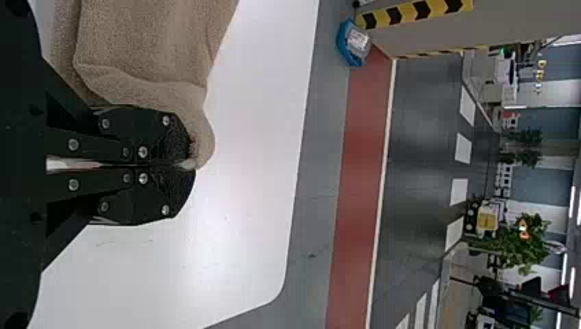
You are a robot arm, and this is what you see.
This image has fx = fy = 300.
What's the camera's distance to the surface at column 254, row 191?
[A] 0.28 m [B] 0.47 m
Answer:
B
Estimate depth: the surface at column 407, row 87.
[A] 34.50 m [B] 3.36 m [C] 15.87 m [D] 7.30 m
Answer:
B
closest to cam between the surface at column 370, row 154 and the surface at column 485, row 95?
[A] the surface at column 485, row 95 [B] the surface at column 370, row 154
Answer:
B
